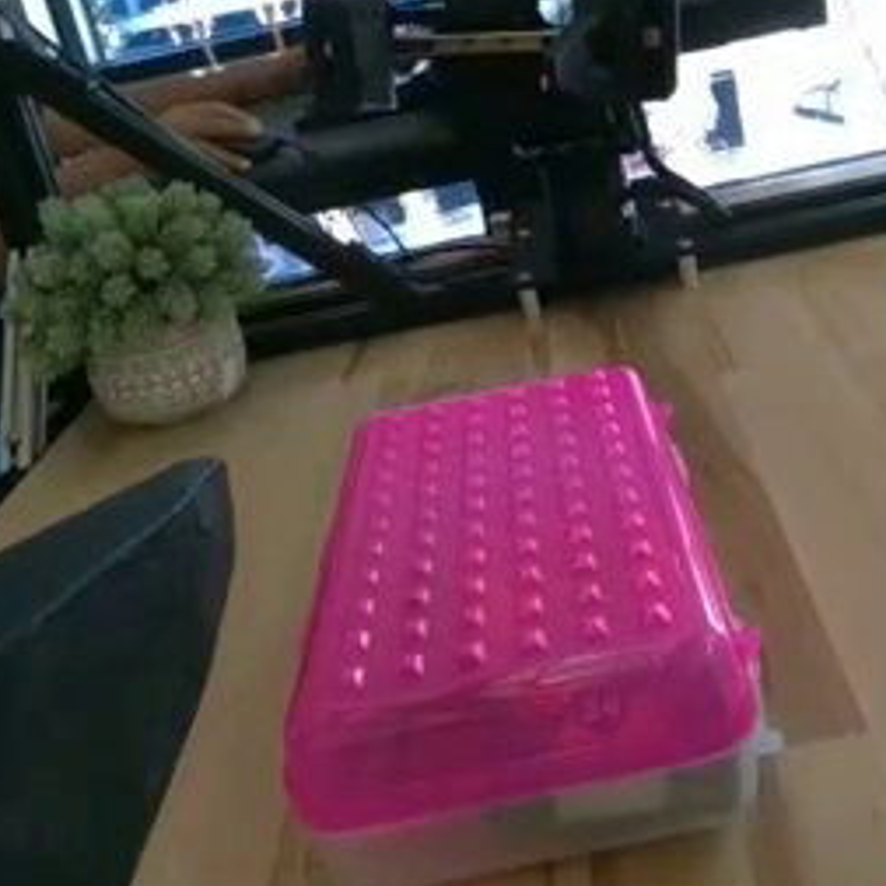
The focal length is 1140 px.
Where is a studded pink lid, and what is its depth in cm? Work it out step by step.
Location: (523, 639)
Opposite edges: (306, 635), (708, 555)
Apparent size = sqrt((708 - 306)**2 + (635 - 555)**2) = 410 px
Physical size ~ 11.6 cm
Depth = focal length * physical size / apparent size = 1140 * 11.6 / 410 = 32.3 cm
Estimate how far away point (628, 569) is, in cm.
32.3
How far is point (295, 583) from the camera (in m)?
0.49
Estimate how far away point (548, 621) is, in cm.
30.7
